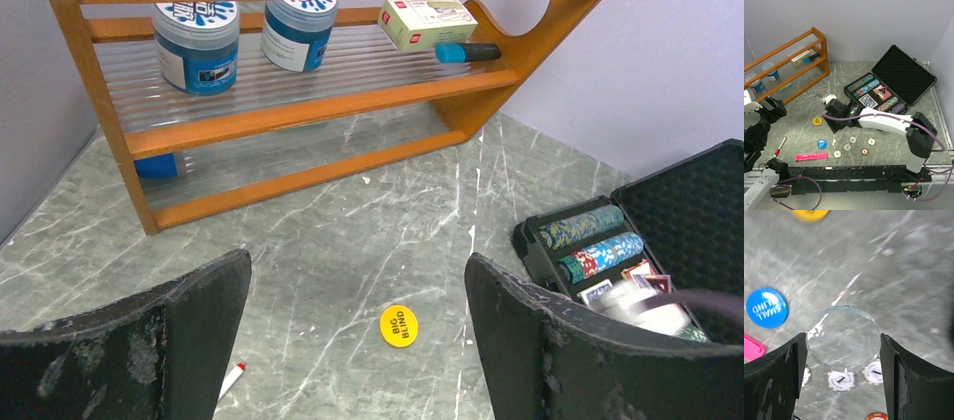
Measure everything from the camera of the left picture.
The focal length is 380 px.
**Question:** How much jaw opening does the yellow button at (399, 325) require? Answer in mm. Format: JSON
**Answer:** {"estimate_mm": 51}

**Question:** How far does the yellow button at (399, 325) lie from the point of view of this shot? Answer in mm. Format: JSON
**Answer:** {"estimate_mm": 462}

